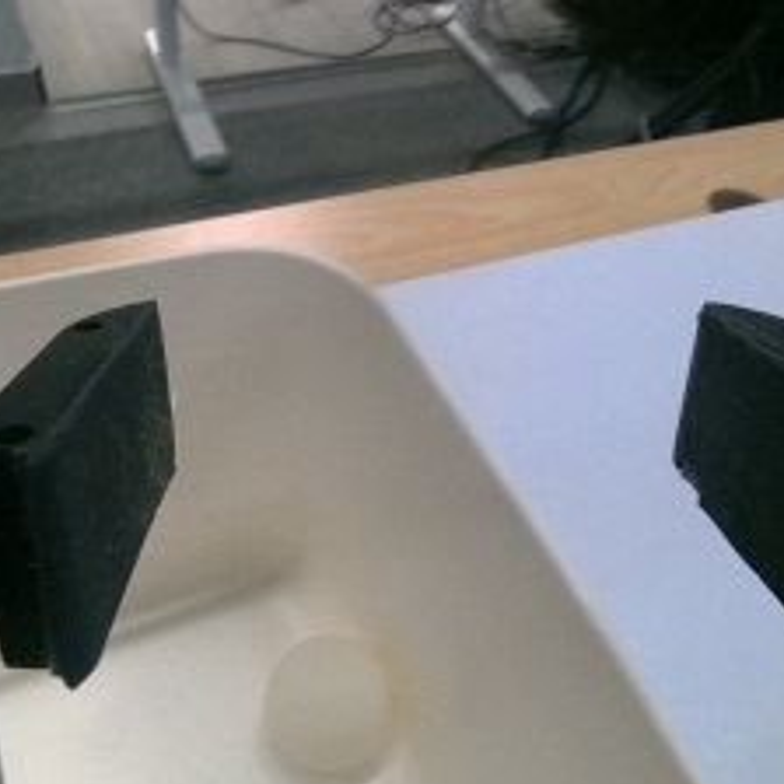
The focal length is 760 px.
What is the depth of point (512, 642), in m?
0.167
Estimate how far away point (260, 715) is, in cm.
25.8
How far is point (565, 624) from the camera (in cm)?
14.3
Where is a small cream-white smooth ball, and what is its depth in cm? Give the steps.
Location: (330, 694)
Opposite edges: (329, 638), (329, 771)
Size in the image = 771 - 638 = 133 px
Actual size ≈ 4.3 cm
Distance from the camera = focal length × actual size / size in the image = 760 × 4.3 / 133 = 24.6 cm
